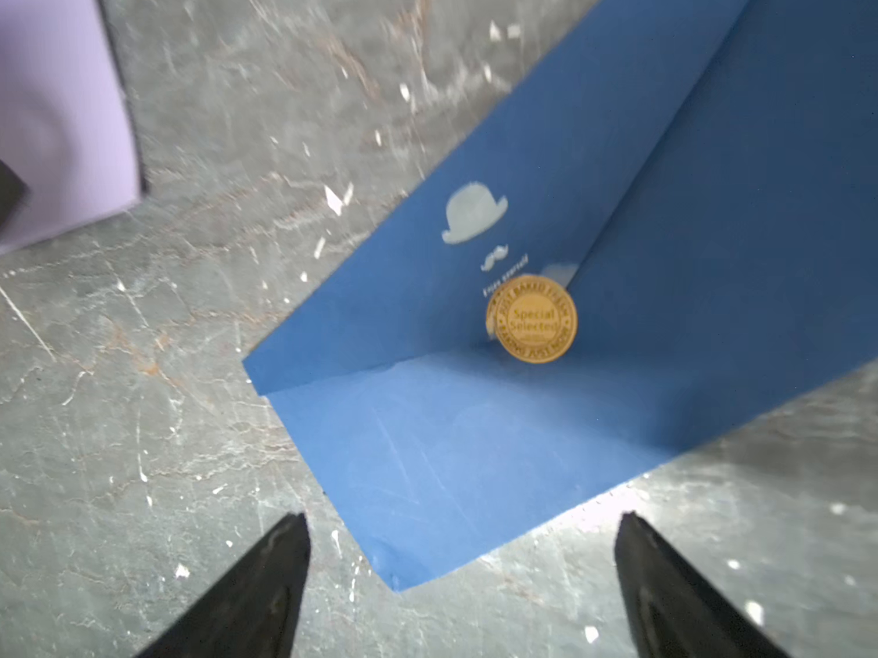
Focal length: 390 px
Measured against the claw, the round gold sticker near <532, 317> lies right.
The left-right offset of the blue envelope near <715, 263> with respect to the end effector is 6 cm right.
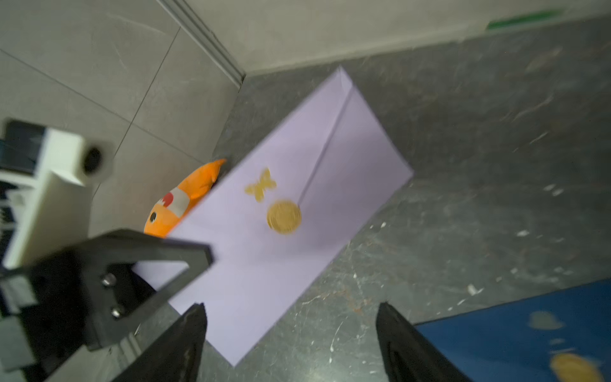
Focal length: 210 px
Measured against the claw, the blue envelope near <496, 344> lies right.
